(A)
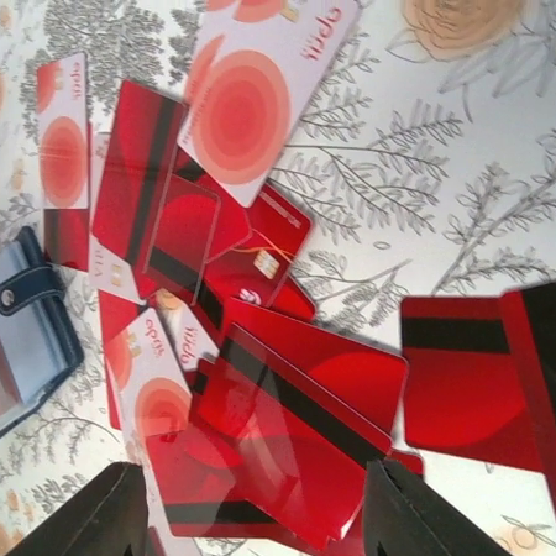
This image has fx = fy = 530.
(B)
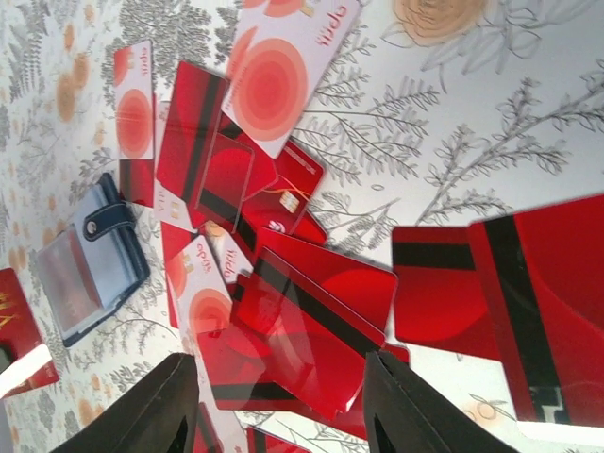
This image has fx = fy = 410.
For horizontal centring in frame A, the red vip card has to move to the left.
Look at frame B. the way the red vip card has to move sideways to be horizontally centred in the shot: left.
